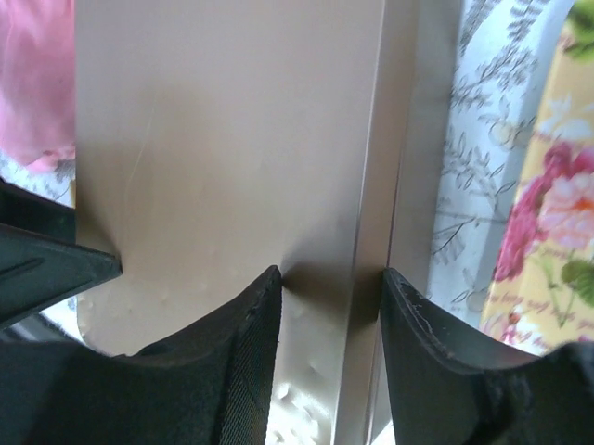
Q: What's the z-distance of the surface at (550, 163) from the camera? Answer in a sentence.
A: The surface at (550, 163) sits about 15.1 cm away.
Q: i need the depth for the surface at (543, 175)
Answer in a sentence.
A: I'd estimate 15.0 cm.
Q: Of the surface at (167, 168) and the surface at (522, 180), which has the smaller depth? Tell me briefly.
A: Looks like the surface at (522, 180).
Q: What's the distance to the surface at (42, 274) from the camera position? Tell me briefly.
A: Estimated at 19.7 cm.
